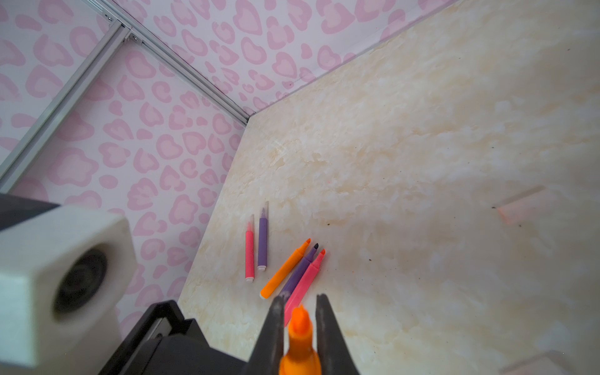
Query: Suppose this photo were printed on window glass so it reads correctly from indoors. Seen from indoors, is the blurred pale cap at x=519, y=205 to the left or right of the capped purple pen at x=262, y=243?
Result: Right.
Query: Which direction, right or left as seen by the camera, moves the blurred pale cap at x=519, y=205 horizontally farther from the capped purple pen at x=262, y=243?
Result: Right.
Query: If the camera were focused on the capped purple pen at x=262, y=243, would switching to the blurred pale cap at x=519, y=205 mean focusing farther away?
Result: No.
Query: If a depth image from this camera shows near things brighter, would the blurred pale cap at x=519, y=205 appear brighter than the capped pink pen at x=249, y=256?
Result: Yes.
